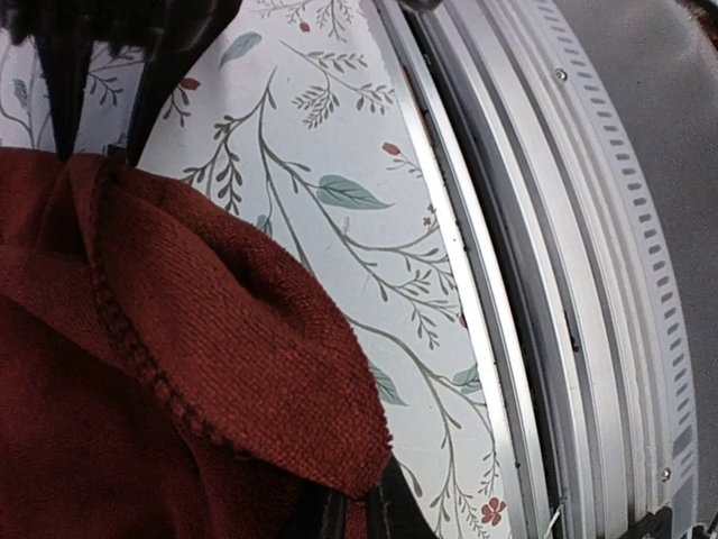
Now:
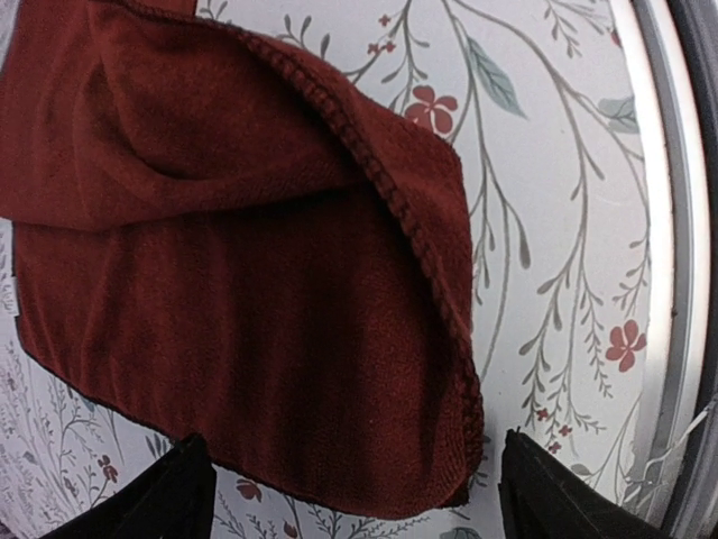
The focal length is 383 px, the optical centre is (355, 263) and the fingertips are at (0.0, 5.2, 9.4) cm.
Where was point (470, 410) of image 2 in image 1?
out of view
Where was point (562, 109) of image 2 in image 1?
[429, 391]
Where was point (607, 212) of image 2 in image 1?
[466, 446]
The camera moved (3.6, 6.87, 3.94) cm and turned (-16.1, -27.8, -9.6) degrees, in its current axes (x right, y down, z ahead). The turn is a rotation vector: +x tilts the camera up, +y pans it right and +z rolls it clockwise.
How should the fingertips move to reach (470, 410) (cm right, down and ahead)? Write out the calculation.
In image 1: out of view, so can't triangulate
Depth by eye ≈ 10.0 cm
Right of the camera ≈ 3.3 cm
Down from the camera ≈ 4.1 cm
From the fingertips = (right, down, depth) - fingertips = (3.3, 4.1, 10.0) - (0.0, 5.2, 9.4) = (3.3, -1.1, 0.6) cm
Between the fingers? maybe
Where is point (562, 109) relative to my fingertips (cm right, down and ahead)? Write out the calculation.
In image 1: (429, 391)
Lens distortion: too large to triangulate
Depth by eye ≈ 9.5 cm
Right of the camera ≈ 6.1 cm
Down from the camera ≈ -4.5 cm
From the fingertips = (right, down, depth) - fingertips = (6.1, -4.5, 9.5) - (0.0, 5.2, 9.4) = (6.1, -9.7, 0.1) cm
Between the fingers? no
